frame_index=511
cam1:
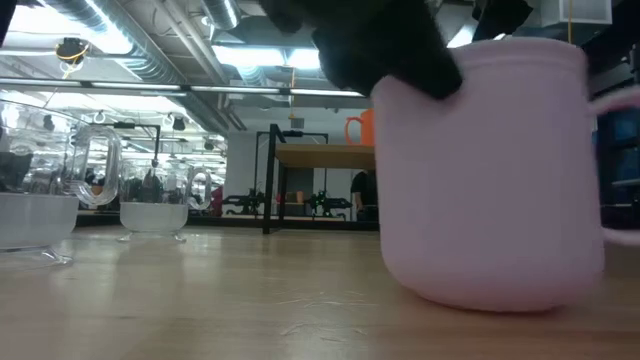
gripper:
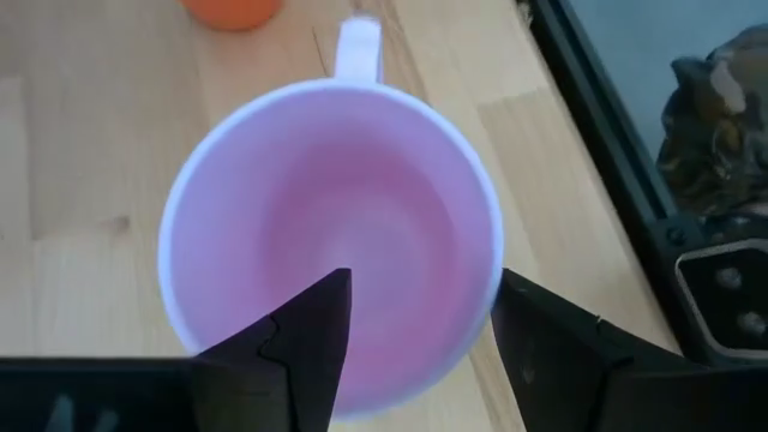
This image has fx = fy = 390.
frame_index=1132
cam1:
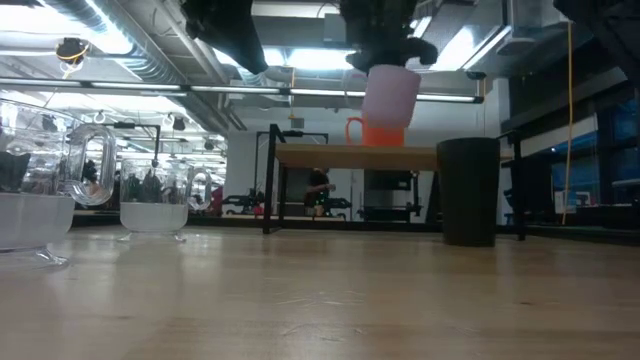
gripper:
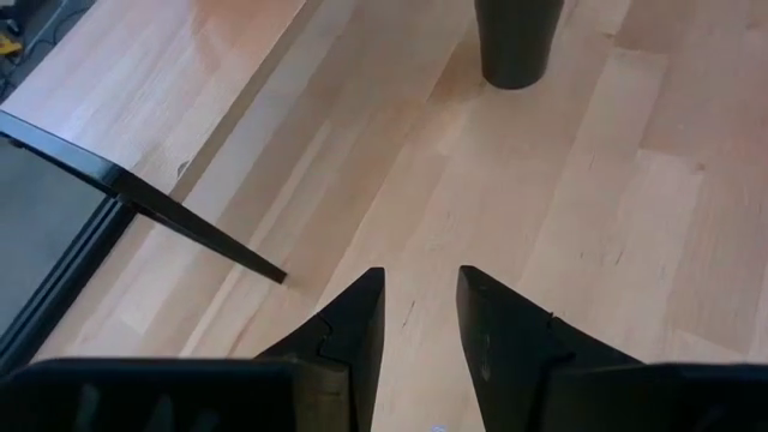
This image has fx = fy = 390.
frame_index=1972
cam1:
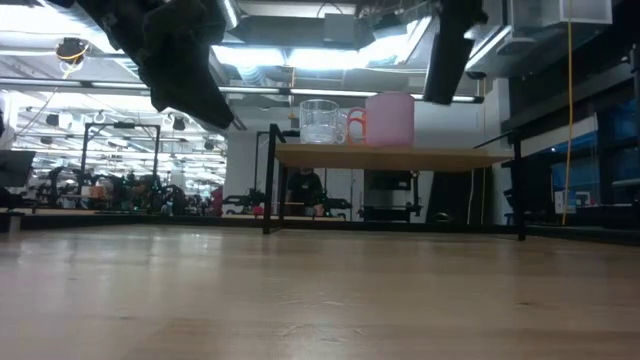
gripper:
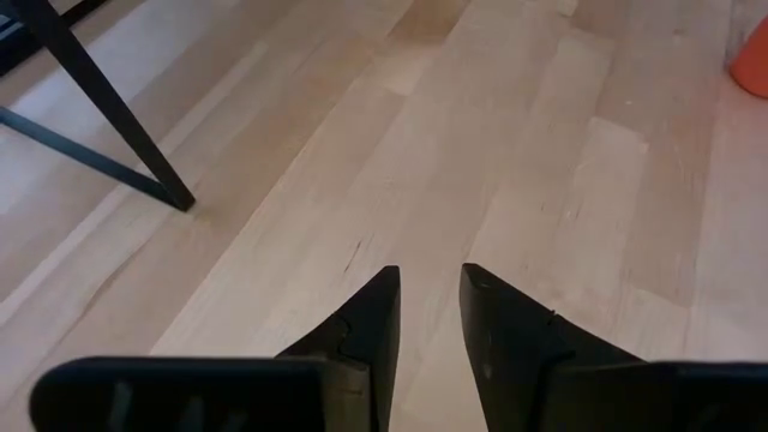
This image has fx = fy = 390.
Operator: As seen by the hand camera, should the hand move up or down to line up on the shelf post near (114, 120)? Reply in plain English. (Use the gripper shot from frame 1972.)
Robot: Up in the wrist-cam view.
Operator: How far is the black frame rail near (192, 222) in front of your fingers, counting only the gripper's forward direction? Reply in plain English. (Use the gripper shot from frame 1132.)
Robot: 124 millimeters or so.
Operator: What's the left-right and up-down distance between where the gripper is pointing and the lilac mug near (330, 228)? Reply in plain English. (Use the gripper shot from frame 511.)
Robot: Translate 33 millimeters left and 0 millimeters up.
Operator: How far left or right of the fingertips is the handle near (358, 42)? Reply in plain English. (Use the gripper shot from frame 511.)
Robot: Looks like 20 millimeters left.
